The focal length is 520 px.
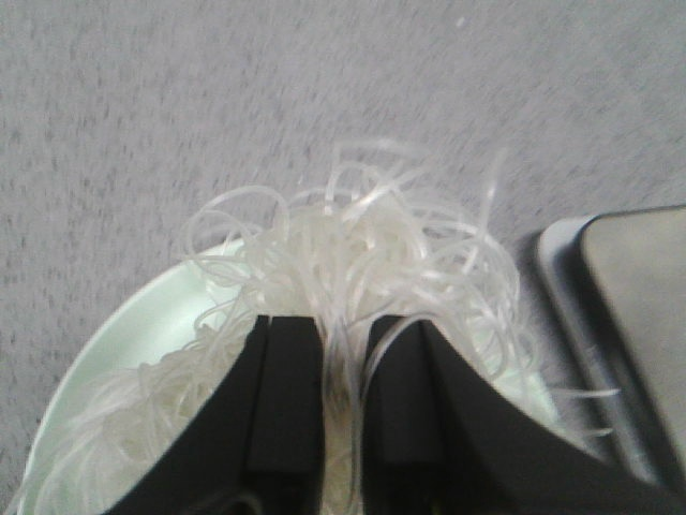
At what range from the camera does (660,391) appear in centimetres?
19.4

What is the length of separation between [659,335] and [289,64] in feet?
0.740

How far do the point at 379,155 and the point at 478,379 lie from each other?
0.661 ft

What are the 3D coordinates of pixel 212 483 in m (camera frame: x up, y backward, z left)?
(-0.031, -0.065, 0.016)

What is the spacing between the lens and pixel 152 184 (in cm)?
24.2

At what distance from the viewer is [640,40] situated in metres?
0.382

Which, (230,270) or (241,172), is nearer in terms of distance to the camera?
(230,270)

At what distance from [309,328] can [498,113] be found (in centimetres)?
24.5

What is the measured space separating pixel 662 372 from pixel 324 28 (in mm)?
253

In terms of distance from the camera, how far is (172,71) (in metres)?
0.280

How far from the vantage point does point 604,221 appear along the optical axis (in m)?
0.229

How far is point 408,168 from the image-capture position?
0.909 ft

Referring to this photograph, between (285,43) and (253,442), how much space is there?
274 mm

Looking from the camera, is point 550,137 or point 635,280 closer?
point 635,280

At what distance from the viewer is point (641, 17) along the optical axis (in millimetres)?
399

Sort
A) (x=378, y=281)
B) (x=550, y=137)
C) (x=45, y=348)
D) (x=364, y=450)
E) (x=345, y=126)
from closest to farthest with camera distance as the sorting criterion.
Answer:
(x=364, y=450) < (x=378, y=281) < (x=45, y=348) < (x=345, y=126) < (x=550, y=137)

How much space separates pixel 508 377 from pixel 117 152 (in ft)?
0.647

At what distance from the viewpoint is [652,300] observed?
0.698ft

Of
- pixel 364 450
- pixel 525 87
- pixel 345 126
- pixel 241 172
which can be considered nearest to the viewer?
pixel 364 450

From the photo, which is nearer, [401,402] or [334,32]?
[401,402]

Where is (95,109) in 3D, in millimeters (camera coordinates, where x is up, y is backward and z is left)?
(60, -258, 121)

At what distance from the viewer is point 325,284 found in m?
0.132

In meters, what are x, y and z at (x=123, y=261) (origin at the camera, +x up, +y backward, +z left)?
(-0.011, -0.220, 0.092)
